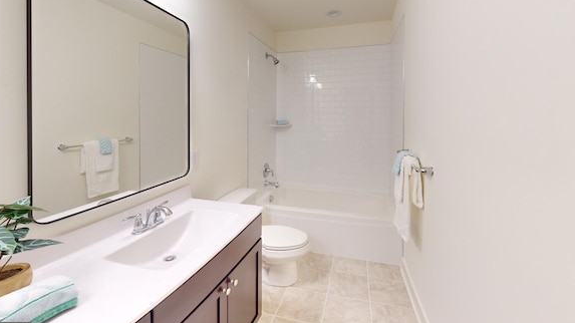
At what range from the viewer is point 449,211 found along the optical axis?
123 centimetres

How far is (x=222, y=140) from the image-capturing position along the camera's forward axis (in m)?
2.21

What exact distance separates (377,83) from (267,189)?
187cm

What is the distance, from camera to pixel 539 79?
0.64m

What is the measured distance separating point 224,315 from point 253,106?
2.08m

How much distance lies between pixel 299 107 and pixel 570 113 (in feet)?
9.92

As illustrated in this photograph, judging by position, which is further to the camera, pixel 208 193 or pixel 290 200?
pixel 290 200

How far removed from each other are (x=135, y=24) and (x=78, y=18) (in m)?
0.31

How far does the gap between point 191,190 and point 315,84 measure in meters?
2.24

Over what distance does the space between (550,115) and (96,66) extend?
1.59m

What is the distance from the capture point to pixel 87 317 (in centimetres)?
70

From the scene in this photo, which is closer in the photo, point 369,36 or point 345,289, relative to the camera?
point 345,289

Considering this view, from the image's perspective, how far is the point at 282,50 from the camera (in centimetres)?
347

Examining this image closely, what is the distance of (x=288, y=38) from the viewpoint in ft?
11.2

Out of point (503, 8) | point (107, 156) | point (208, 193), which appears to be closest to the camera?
point (503, 8)

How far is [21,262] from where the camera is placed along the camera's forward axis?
88 cm

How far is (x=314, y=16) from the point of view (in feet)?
9.55

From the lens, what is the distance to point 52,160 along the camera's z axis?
1.01 meters

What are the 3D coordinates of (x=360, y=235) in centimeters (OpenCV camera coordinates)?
(71, 71, 248)

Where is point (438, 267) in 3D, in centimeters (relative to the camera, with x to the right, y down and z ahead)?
(81, 57, 138)

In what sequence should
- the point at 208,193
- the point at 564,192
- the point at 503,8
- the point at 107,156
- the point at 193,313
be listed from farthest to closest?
the point at 208,193
the point at 107,156
the point at 193,313
the point at 503,8
the point at 564,192

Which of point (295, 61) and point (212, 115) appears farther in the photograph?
point (295, 61)

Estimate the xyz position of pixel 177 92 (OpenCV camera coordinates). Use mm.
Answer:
(-690, -432, 1648)
